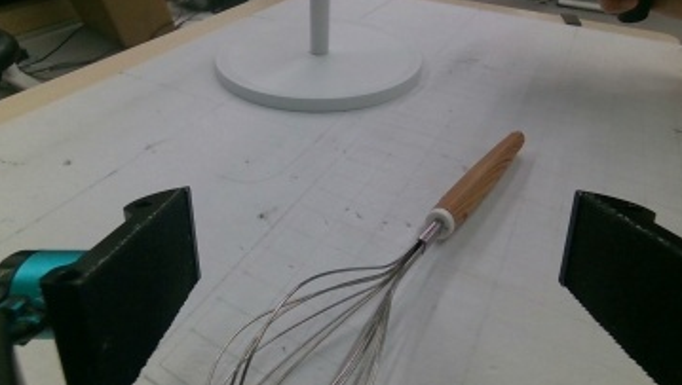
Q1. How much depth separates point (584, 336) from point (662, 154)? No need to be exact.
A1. 0.12 meters

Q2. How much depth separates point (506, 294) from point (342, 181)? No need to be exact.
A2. 0.07 meters

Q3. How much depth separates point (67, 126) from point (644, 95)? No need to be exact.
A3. 0.07 meters

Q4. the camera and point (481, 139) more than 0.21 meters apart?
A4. yes

